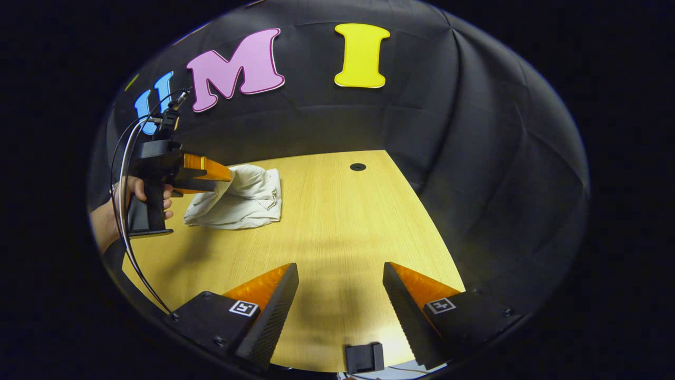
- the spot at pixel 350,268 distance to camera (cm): 28.1
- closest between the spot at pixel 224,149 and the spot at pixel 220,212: spot at pixel 220,212
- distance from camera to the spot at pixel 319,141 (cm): 60.8
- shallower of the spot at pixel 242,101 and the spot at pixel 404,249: spot at pixel 404,249
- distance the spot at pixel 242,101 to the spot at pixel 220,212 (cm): 41.2
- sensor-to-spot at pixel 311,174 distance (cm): 55.0
